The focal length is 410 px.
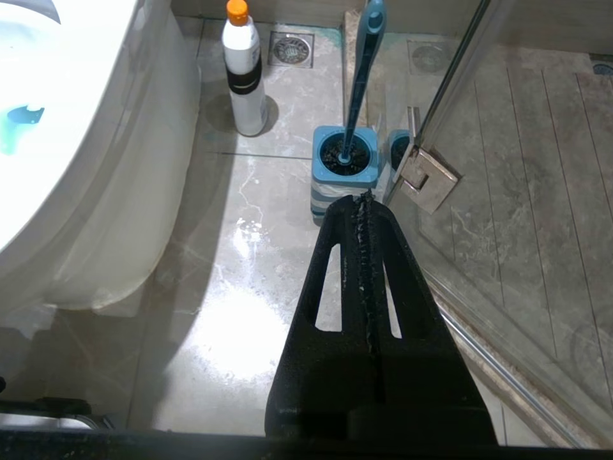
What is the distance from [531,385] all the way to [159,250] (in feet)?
2.11

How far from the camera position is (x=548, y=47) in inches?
11.27

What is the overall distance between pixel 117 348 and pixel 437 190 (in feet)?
1.85

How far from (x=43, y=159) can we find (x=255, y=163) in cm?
48.7

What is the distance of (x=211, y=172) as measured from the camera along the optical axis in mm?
805

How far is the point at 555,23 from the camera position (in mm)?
272

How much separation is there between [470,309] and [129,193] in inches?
21.24

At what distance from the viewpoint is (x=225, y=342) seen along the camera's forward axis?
68.9cm

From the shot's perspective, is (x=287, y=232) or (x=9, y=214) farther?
(x=287, y=232)

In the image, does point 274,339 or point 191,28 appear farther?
point 191,28

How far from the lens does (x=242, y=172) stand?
809mm

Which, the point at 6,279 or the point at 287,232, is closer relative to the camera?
the point at 6,279

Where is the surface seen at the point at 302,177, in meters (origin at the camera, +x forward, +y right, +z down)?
(0.815, -0.007, -0.103)

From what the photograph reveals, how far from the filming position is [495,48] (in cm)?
31.2

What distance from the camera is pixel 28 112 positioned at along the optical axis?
0.58 m

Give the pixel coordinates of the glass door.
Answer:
(577, 191)

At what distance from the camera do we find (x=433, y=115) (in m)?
0.40

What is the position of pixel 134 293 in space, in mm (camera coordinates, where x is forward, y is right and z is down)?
(713, -296, 110)
